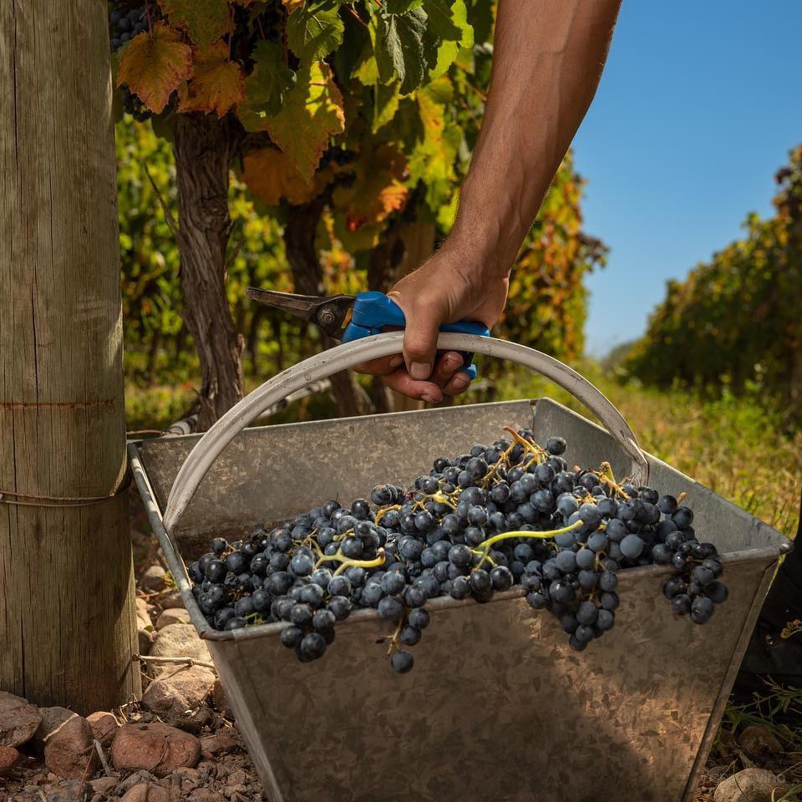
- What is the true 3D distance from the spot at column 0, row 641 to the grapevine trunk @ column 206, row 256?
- about 20 in
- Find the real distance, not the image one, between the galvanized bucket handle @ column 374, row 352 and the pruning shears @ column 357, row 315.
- about 2 in
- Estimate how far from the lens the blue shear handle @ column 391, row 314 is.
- about 41 in
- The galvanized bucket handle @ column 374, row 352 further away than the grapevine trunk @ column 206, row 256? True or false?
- false
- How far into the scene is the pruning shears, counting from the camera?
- about 41 in
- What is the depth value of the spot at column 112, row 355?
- about 46 in
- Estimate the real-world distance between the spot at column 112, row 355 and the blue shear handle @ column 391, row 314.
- about 11 in
